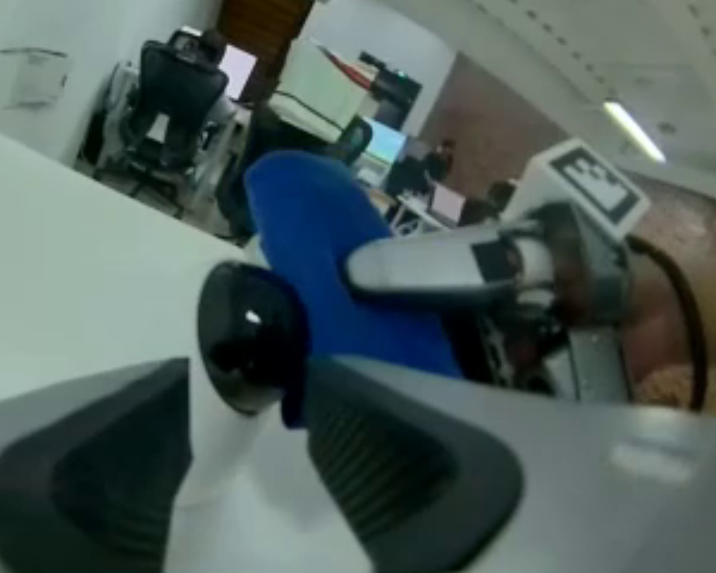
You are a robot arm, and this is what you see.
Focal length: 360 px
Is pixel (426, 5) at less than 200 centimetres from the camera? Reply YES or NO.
NO
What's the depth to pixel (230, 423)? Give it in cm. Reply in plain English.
It's roughly 13.3 centimetres from the lens.
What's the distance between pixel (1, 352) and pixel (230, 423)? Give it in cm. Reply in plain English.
Somewhere around 13.3 centimetres.
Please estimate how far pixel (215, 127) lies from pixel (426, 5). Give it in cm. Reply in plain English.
Somewhere around 260.3 centimetres.
